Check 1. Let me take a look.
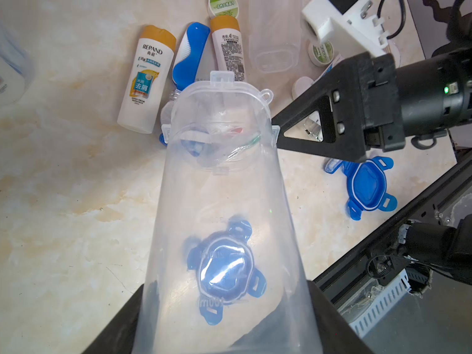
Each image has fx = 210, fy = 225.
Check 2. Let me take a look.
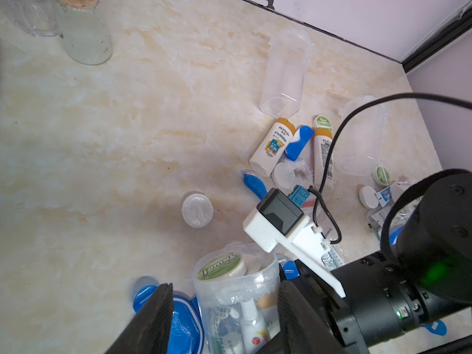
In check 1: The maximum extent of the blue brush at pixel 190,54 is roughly 3.7 in.
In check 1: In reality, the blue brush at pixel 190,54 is 1.2 in wide.
